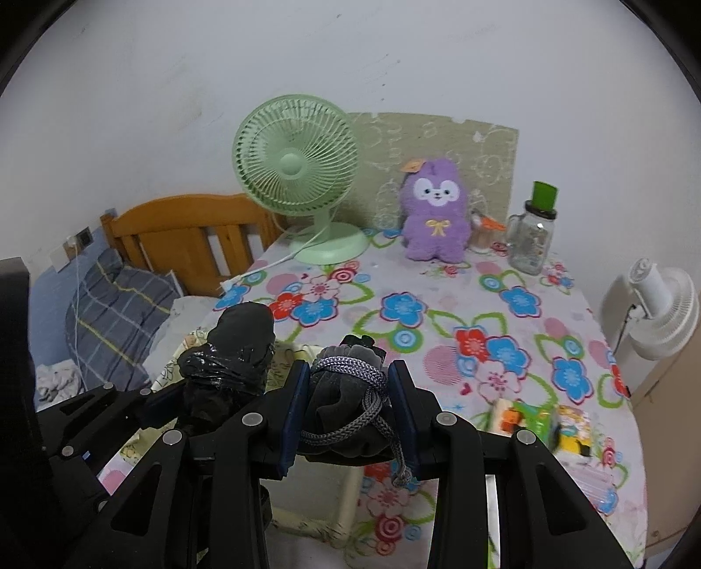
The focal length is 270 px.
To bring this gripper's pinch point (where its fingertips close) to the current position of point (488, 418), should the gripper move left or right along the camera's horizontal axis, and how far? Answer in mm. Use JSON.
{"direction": "right", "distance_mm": 159}

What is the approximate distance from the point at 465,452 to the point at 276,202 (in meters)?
0.450

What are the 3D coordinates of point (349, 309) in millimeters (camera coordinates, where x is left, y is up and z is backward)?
(-2, -14, -422)

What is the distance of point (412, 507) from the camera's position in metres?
0.193

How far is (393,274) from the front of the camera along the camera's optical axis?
0.491 metres

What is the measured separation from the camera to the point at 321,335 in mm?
383

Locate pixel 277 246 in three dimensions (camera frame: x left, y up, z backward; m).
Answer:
(0.165, 0.126, -0.611)

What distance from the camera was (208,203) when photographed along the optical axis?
666 mm

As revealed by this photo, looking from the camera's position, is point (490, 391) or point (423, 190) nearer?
point (490, 391)

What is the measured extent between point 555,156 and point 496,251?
0.948 feet

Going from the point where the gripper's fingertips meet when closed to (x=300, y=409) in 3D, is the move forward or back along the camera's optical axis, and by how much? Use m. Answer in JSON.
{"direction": "back", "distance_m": 0.033}

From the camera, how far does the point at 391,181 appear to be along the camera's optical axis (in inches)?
22.65

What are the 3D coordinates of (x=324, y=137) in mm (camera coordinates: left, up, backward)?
(36, 244, -353)

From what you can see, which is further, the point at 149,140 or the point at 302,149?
the point at 149,140

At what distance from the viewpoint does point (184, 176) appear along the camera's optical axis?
659 millimetres

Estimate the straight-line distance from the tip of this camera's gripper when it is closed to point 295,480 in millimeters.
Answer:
171

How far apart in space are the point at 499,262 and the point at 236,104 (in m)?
0.732

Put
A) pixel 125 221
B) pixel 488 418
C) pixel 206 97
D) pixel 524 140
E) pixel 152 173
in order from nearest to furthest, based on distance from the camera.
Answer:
pixel 488 418
pixel 524 140
pixel 206 97
pixel 152 173
pixel 125 221

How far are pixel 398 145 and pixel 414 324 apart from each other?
1.312 feet

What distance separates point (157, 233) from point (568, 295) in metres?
1.220

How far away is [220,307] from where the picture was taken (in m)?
0.445

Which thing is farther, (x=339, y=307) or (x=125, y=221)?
(x=125, y=221)

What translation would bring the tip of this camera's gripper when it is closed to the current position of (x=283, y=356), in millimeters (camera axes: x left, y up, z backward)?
(58, -13, -99)

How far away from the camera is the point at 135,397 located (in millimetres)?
104

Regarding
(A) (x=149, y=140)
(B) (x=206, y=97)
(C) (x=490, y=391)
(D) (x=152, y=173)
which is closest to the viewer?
(C) (x=490, y=391)

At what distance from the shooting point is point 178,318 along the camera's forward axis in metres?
0.570

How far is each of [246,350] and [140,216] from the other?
0.993 meters
